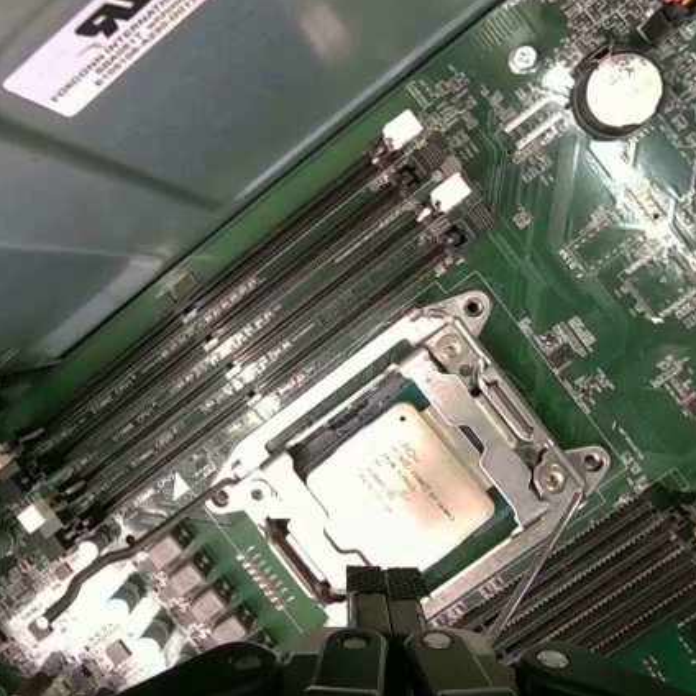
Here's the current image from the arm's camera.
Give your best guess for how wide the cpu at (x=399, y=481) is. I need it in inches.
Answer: 1.6 in
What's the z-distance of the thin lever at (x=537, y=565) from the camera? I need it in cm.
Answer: 17.3 cm
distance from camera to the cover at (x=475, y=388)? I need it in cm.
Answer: 18.2 cm
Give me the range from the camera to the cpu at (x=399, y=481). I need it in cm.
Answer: 18.3 cm
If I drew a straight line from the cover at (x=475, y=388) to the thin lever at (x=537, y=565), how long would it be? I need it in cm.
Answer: 5.0 cm
